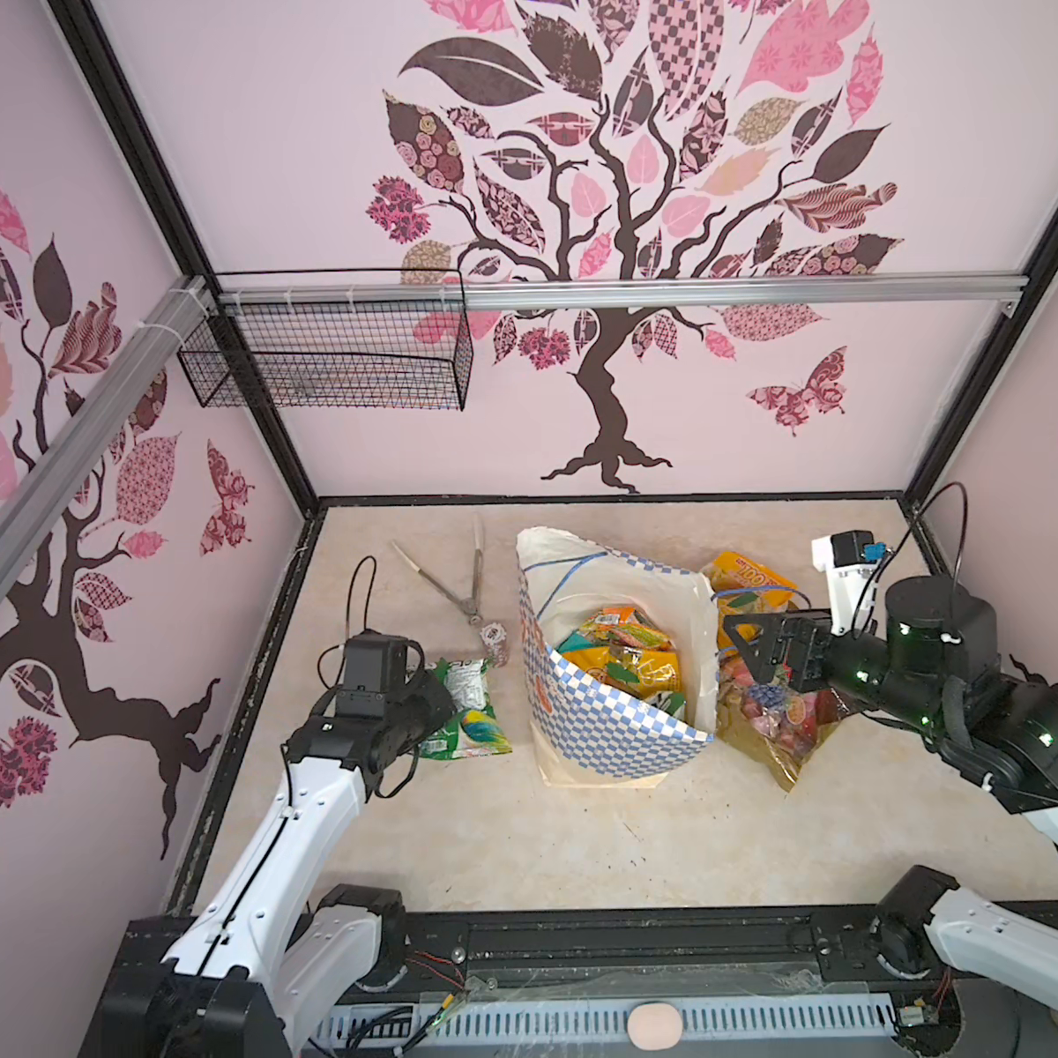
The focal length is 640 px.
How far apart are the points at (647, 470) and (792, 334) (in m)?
0.36
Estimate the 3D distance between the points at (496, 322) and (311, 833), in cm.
77.7
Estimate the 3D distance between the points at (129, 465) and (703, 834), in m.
0.87
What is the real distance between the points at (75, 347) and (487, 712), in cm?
63.4
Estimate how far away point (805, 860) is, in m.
0.83
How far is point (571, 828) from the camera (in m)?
0.85
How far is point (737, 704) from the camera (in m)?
0.91
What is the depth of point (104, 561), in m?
0.76
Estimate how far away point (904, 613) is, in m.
0.47
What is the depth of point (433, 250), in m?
0.91
